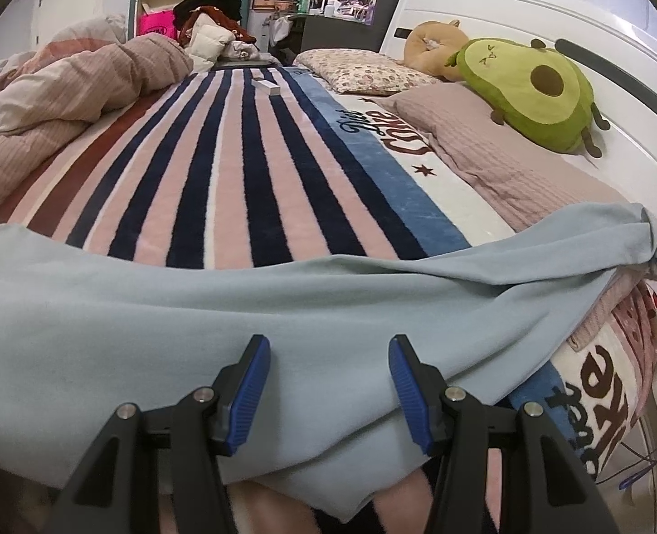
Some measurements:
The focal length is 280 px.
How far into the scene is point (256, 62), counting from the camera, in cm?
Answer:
Approximately 139 cm.
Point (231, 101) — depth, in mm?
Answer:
Approximately 544 mm.
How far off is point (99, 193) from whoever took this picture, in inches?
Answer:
Approximately 10 in.
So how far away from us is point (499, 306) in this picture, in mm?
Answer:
Approximately 181 mm.
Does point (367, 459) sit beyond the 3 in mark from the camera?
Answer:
Yes.
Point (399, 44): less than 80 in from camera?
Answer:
Yes.
